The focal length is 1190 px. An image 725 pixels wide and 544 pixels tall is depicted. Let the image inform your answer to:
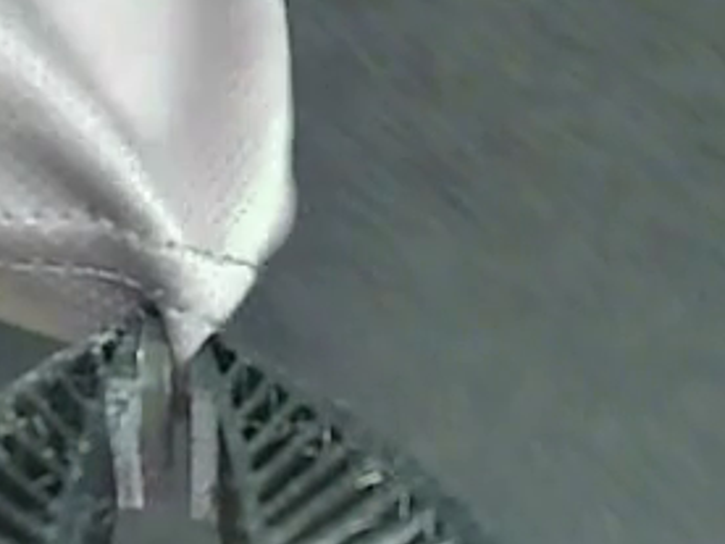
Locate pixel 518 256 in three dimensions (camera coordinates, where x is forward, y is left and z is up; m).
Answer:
(0.240, -0.030, 0.003)

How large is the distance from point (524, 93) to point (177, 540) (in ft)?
0.36

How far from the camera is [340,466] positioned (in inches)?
4.21

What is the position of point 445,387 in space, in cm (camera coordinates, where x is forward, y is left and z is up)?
(24.5, -1.6, -2.3)

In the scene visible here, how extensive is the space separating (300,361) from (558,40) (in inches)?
3.05

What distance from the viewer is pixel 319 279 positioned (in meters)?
0.23

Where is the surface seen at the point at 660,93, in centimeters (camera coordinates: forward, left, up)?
(23.8, -5.7, 3.5)

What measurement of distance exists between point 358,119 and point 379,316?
0.130 ft

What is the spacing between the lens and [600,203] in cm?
24.2

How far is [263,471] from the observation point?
0.11 m

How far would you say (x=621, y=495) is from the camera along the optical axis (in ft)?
0.88

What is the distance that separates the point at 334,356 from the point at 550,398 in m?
0.05

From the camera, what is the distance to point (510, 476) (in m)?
0.26

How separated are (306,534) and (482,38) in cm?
14.1

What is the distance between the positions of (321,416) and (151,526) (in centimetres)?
13.0

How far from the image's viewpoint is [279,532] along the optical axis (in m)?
0.10

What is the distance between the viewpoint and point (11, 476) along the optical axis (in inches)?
4.08

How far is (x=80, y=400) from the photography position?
0.12m
